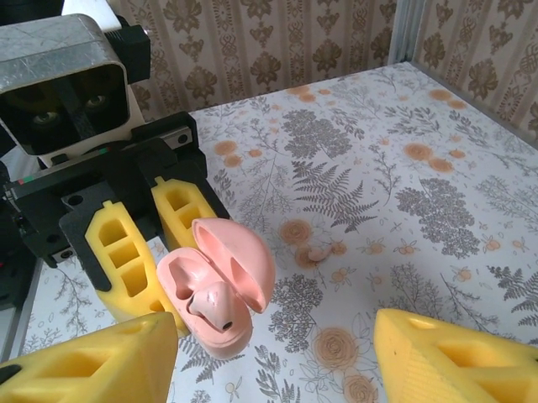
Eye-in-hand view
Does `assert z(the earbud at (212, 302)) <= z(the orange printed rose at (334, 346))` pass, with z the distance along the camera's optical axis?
yes

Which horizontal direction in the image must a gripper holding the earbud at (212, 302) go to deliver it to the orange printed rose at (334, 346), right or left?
right

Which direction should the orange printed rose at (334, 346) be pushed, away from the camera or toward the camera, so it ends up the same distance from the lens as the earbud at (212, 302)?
toward the camera

